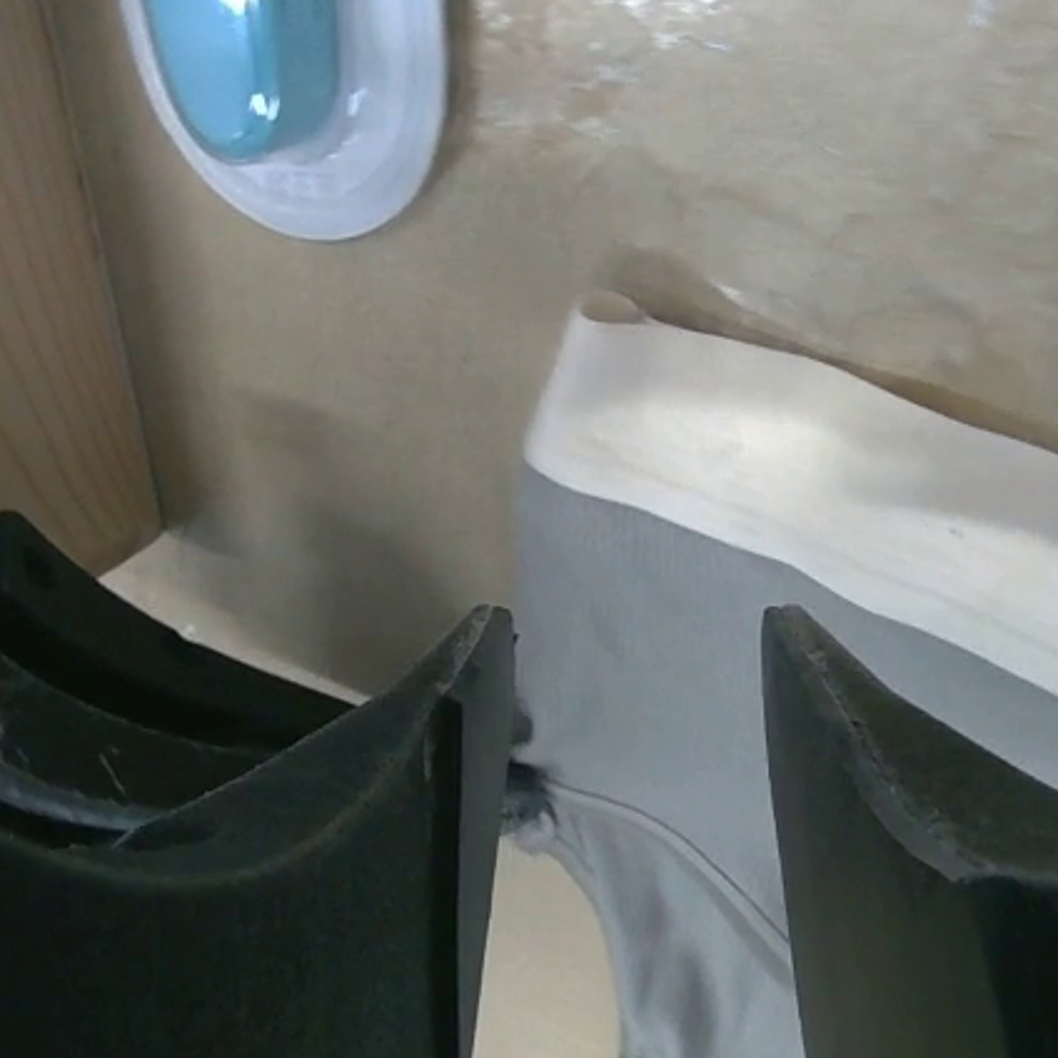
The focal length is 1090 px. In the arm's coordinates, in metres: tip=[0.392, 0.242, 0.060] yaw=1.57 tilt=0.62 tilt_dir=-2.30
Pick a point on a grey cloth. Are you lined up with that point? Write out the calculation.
Grey cloth: at (647, 597)
Where the gripper would land, going straight down: (757, 498)
Error right in the image ~ -0.021 m
Error up in the image ~ -0.026 m
Image right, in the arm's axes = (cos(yaw), sin(yaw)) = (cos(1.57), sin(1.57)) = (0.001, 1.000)
Image up, in the arm's axes = (-sin(yaw), cos(yaw)) = (-1.000, 0.001)
Move = error right * image right + error up * image up = -0.021 * (0.001, 1.000) + (-0.026) * (-1.000, 0.001) = (0.026, -0.021) m
Target = tip + move = (0.392, 0.242) + (0.026, -0.021) = (0.418, 0.221) m
Length of the move = sqrt(0.026**2 + (-0.021)**2) = 0.033 m
Lined up (within 0.02 m)? 0.033 >= 0.02, so no
